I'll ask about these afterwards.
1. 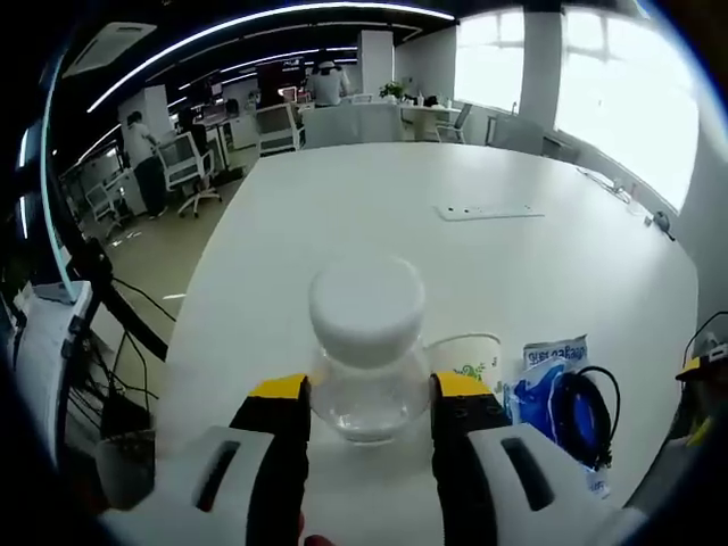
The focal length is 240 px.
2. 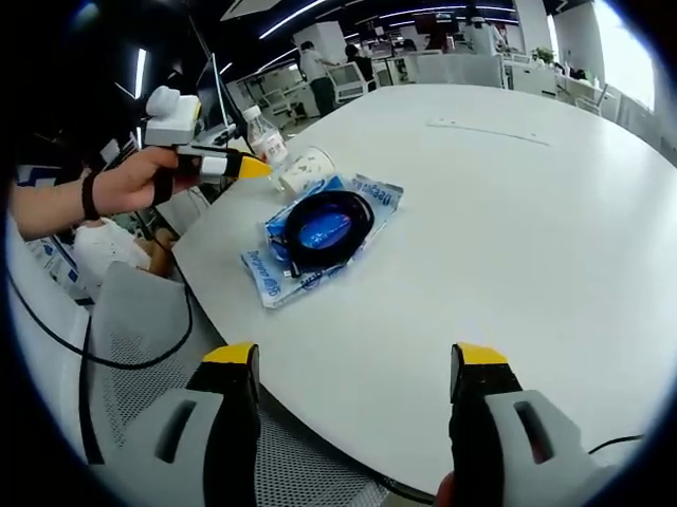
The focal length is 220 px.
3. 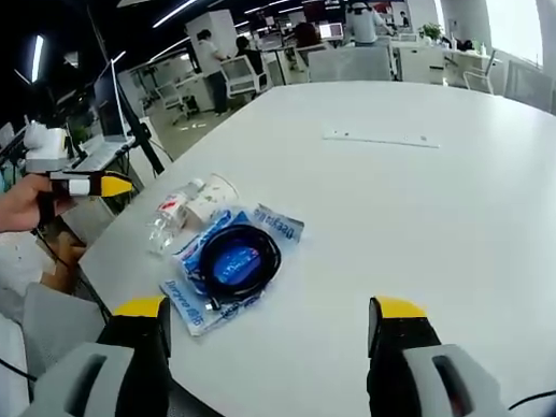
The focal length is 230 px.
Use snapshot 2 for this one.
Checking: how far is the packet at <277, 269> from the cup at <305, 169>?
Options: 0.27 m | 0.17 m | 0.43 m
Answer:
0.17 m
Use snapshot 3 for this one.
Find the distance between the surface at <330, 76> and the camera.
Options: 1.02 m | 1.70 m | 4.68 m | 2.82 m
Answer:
1.02 m
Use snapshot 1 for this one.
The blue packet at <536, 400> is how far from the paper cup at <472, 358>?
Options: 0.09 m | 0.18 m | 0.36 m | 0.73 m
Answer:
0.09 m
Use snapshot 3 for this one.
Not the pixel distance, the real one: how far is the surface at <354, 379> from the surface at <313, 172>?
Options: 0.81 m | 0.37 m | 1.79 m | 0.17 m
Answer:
0.37 m
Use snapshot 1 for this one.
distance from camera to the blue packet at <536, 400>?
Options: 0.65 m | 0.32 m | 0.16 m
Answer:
0.16 m
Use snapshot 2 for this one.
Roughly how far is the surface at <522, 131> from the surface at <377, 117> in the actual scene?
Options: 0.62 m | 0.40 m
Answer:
0.40 m
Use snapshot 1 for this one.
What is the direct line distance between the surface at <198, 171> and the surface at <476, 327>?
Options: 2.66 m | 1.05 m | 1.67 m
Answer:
2.66 m
